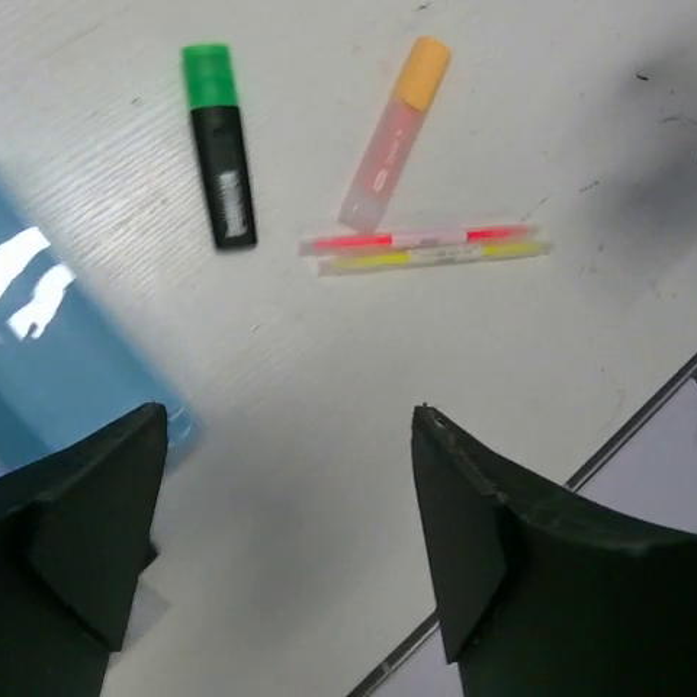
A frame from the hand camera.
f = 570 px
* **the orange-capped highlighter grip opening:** 0.8 inches
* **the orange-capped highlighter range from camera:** 12.6 inches
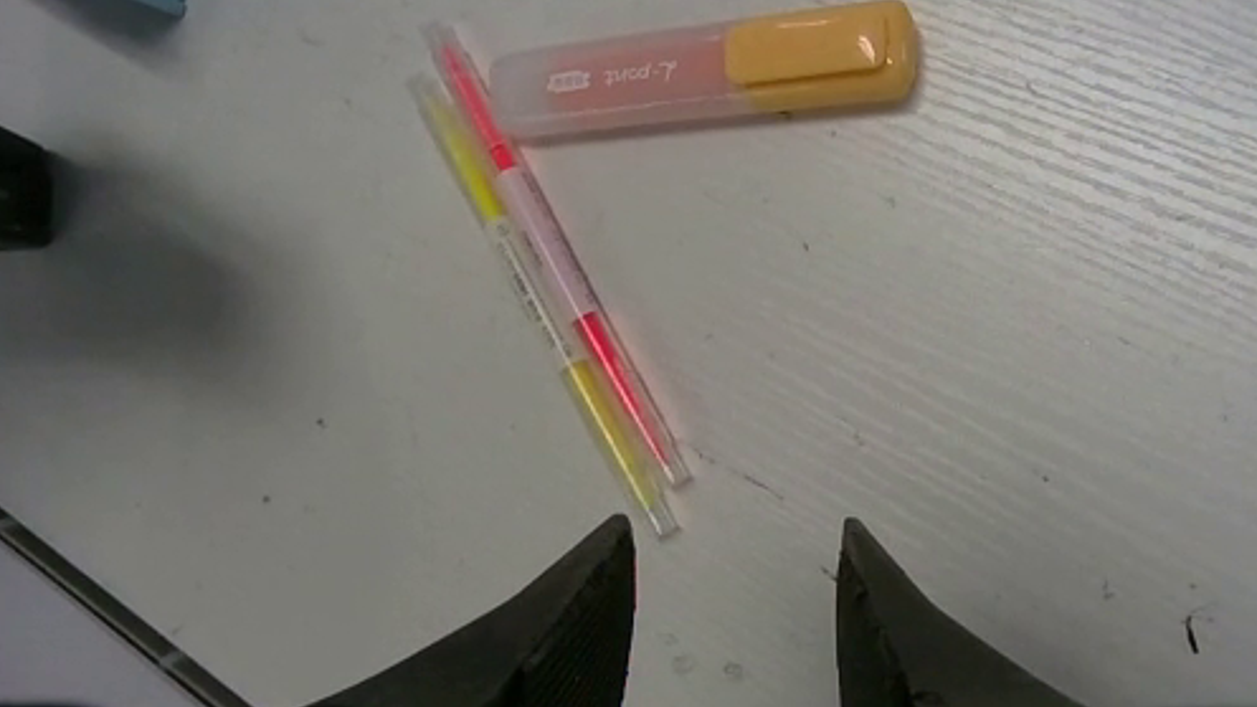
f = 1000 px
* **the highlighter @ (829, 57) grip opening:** 0.9 inches
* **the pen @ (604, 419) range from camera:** 10.9 inches
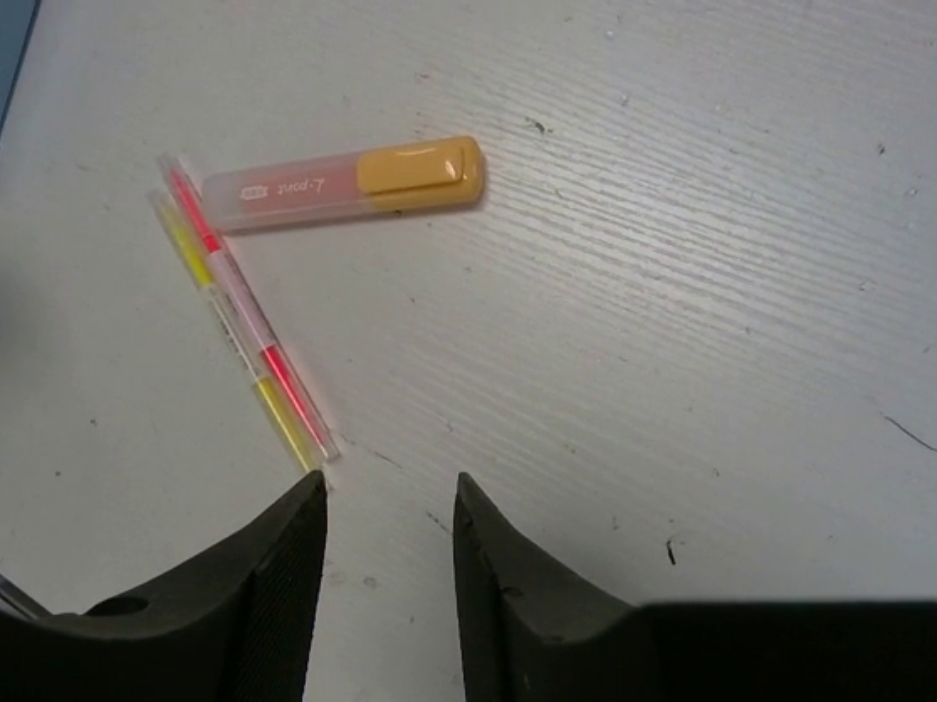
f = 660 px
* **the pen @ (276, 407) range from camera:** 10.8 inches
